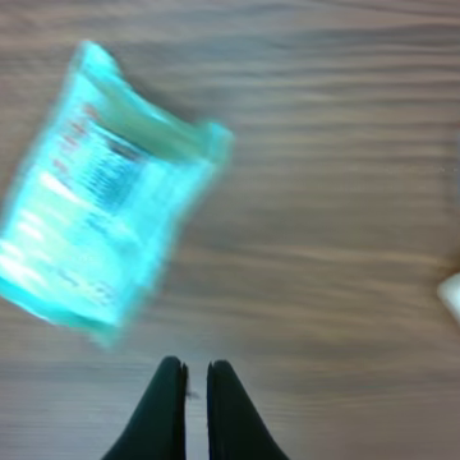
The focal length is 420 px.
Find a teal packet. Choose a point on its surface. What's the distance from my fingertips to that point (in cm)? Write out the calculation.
Where the fingertips would meet: pixel (207, 380), depth: about 9.5 cm
Teal packet: pixel (123, 164), depth: about 18.4 cm
Forward = object depth - fingertip depth = 18.4 - 9.5 = 8.9 cm
Right of the fingertips: about -3.8 cm
Down from the fingertips: about -6.3 cm
Distance = sqrt(forward^2 + right^2 + down^2) = sqrt(8.9^2 + (-3.8)^2 + (-6.3)^2) = 11.5 cm
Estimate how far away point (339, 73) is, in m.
0.208
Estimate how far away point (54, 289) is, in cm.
19.4
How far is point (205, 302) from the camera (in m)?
0.227
